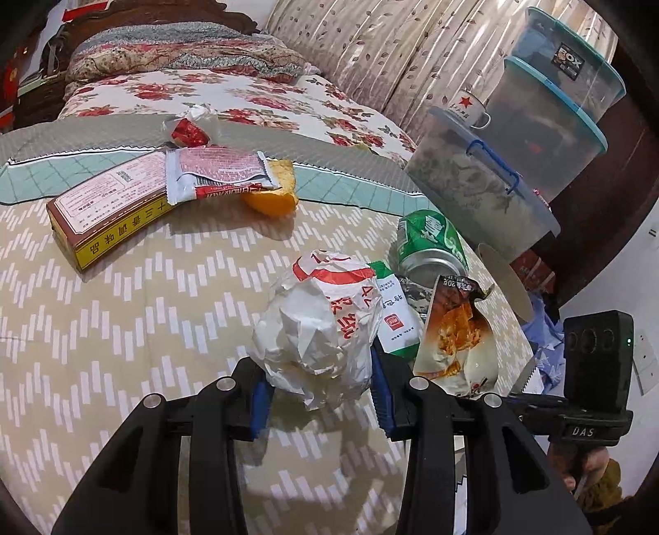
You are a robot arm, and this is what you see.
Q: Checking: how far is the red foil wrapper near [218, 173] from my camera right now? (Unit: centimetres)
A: approximately 16.5cm
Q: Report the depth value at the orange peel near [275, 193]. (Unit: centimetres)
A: approximately 17.8cm
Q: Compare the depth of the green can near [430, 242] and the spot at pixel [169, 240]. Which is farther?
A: the green can near [430, 242]
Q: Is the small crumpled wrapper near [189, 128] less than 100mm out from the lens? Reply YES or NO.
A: NO
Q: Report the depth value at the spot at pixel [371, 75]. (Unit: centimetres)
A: approximately 112.1cm
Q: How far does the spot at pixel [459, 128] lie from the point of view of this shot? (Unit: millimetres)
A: approximately 469mm
